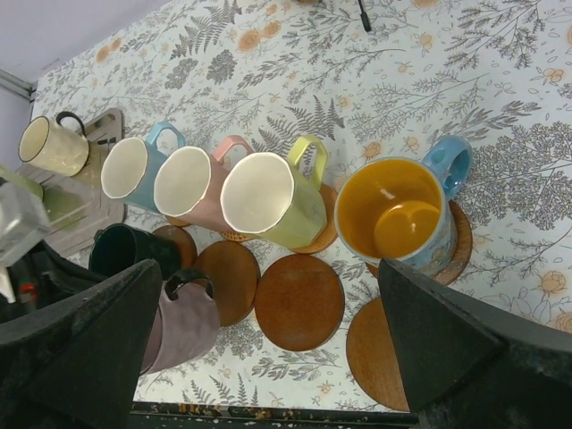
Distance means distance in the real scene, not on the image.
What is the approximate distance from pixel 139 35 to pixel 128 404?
31.37 inches

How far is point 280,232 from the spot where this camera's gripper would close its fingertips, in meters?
0.218

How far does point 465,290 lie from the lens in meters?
0.375

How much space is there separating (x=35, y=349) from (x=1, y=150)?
104.3 cm

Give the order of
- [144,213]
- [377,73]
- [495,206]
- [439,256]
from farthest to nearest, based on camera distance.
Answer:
[144,213] → [377,73] → [495,206] → [439,256]

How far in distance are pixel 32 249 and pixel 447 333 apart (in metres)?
0.298

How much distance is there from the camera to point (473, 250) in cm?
38.1

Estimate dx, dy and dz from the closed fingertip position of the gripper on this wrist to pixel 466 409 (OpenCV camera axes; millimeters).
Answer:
(46, 23, -64)

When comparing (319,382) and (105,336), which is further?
(319,382)

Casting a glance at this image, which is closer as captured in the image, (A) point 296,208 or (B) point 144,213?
(A) point 296,208

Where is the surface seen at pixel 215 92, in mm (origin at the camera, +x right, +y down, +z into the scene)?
(-111, -192, 608)

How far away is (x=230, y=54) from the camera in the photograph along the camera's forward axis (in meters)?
0.616

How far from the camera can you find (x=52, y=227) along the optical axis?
28.22 inches

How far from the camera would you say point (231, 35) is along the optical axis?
0.628 m

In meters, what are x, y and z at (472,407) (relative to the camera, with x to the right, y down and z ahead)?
(0.039, 0.041, 0.082)

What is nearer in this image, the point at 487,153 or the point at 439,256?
the point at 439,256

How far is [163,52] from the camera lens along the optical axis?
2.301 ft

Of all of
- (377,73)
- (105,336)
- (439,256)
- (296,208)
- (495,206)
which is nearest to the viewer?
(105,336)

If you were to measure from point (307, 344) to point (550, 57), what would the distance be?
38.6 centimetres

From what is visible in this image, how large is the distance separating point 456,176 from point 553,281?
0.406ft

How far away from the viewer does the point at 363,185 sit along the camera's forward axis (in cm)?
33.7

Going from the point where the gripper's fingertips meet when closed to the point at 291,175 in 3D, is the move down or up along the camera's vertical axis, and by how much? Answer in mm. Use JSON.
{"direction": "up", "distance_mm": 55}

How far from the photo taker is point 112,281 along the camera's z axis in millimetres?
114

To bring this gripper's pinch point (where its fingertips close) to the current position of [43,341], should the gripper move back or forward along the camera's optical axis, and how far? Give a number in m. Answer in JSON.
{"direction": "back", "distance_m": 0.076}

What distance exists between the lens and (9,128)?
91.1 cm

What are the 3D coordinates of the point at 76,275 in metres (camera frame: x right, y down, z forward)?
(-0.185, 0.054, 0.332)

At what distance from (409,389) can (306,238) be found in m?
0.295
